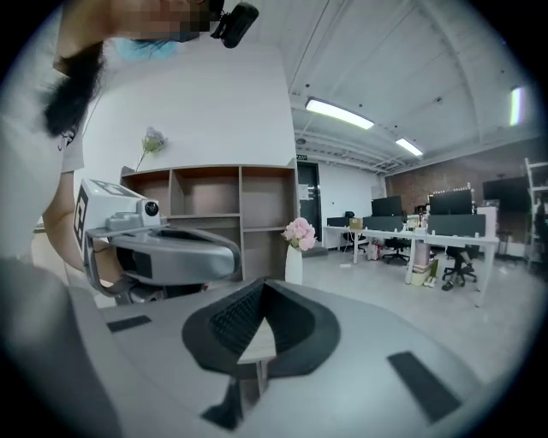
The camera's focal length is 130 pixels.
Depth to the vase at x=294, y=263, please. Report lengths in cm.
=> 49.8 cm
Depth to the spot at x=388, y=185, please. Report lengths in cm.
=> 379.9 cm
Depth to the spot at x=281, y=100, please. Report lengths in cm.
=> 71.4 cm
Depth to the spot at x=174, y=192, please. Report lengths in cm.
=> 48.9 cm
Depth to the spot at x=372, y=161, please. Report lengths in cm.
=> 329.9 cm
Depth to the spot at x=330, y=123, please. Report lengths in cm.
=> 207.6 cm
